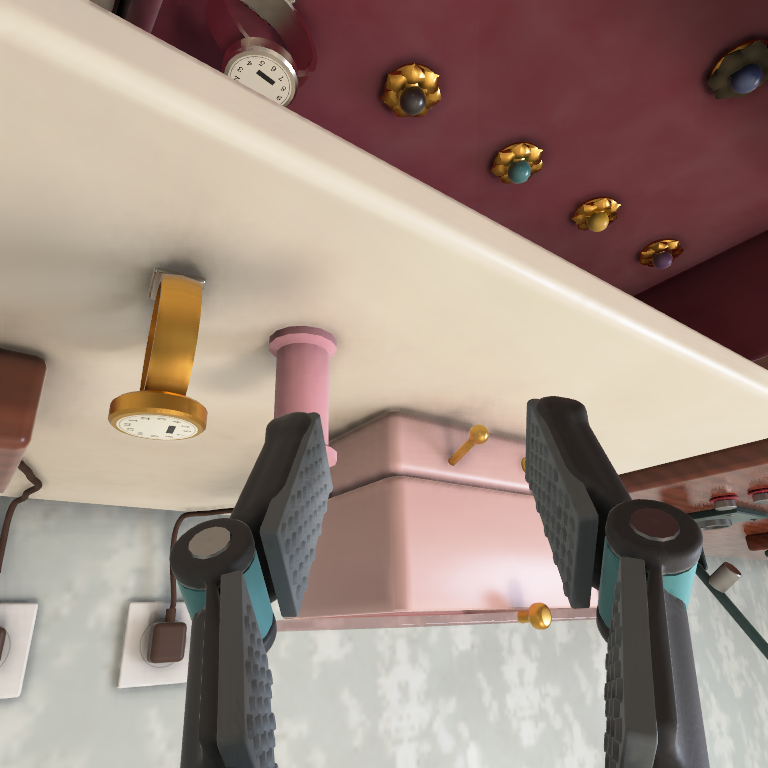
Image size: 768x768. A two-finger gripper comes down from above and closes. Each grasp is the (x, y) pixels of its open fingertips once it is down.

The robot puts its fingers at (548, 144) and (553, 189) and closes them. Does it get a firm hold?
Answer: No

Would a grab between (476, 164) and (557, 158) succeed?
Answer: Yes

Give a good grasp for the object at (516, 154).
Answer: [[473, 173], [560, 149]]

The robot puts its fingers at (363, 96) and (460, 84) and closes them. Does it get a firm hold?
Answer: Yes

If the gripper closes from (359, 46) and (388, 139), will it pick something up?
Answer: No

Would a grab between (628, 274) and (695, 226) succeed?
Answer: Yes

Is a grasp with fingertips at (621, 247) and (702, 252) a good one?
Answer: No

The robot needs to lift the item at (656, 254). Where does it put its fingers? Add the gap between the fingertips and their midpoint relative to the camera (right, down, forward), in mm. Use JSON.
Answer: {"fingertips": [[622, 264], [700, 239]], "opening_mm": 61, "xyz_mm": [236, -113, 474]}

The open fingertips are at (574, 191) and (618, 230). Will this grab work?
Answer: Yes

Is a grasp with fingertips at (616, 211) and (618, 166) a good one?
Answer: No

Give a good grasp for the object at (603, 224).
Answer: [[590, 182], [602, 237]]

